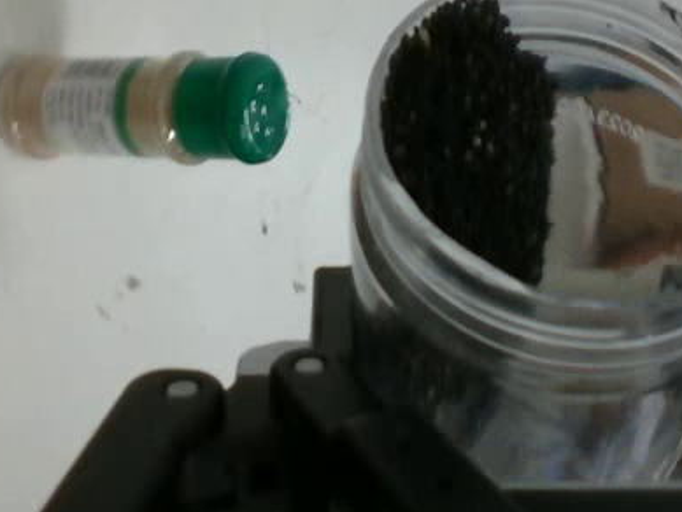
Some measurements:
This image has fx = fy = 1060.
Tell me the distance between the camera and point [83, 204]. [meters] No need to be exact.
Answer: about 0.41 metres
For the log: distance between point [58, 241] and point [139, 144]? [meters] No need to be exact.
Answer: about 0.08 metres
Compare point [65, 328] with point [139, 144]: which one is closer to the camera?
Answer: point [139, 144]
